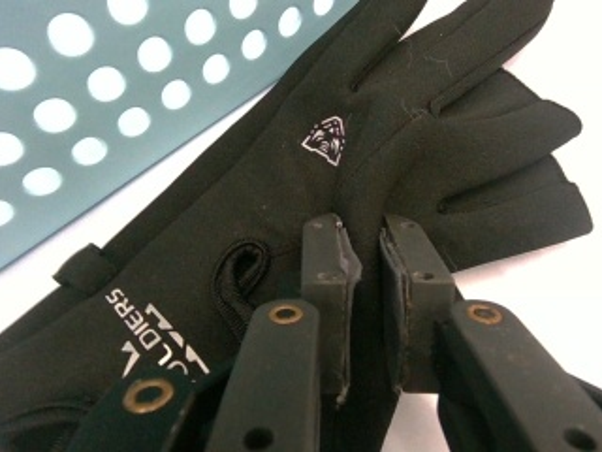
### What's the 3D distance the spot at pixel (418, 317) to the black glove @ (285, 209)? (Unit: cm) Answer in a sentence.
Measured in 3D, the distance from the spot at pixel (418, 317) to the black glove @ (285, 209) is 4.7 cm.

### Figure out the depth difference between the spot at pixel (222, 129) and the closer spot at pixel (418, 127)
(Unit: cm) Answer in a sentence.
The difference in camera distance, the spot at pixel (222, 129) minus the spot at pixel (418, 127), is 3.9 cm.

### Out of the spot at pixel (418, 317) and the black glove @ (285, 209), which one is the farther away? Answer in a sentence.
Between the spot at pixel (418, 317) and the black glove @ (285, 209), the one lying at greater depth is the black glove @ (285, 209).

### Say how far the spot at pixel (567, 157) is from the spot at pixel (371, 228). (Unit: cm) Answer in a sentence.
Taking depth into account, the spot at pixel (567, 157) and the spot at pixel (371, 228) are 6.8 cm apart.

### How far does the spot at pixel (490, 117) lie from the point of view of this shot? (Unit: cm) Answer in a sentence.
Along the camera's viewing axis, the spot at pixel (490, 117) is 11.2 cm out.

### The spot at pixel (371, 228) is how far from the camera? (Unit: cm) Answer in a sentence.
Relative to the camera, the spot at pixel (371, 228) sits at a depth of 9.6 cm.

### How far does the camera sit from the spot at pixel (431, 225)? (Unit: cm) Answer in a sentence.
The spot at pixel (431, 225) lies at roughly 10.1 cm from the camera.

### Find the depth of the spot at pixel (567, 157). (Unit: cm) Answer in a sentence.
The camera depth at the spot at pixel (567, 157) is 11.6 cm.

